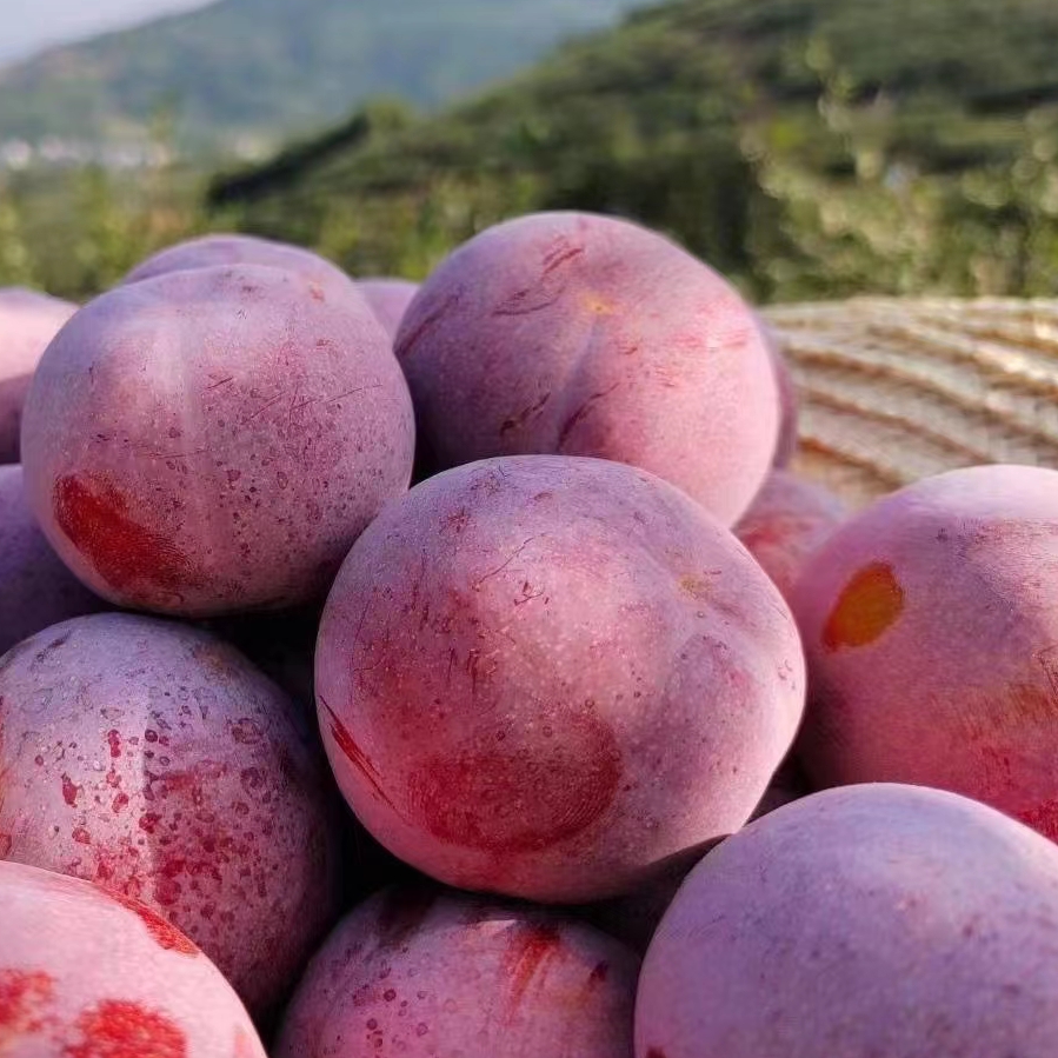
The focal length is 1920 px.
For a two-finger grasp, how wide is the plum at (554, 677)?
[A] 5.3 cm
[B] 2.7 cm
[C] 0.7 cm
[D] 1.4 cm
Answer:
[A]
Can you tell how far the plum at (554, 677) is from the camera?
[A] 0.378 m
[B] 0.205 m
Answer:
[B]
